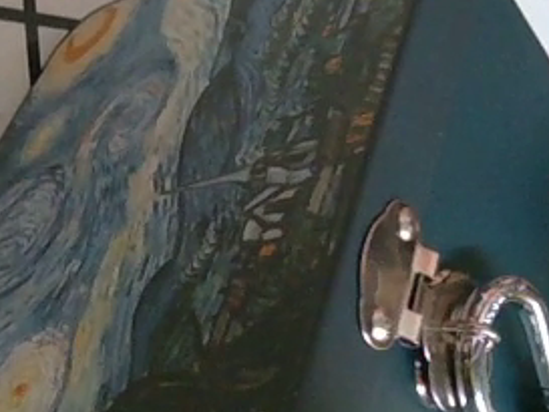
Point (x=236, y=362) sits 10.4 cm from the camera.
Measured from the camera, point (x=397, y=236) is 11.2 cm away.
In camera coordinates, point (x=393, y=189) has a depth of 11.5 cm.
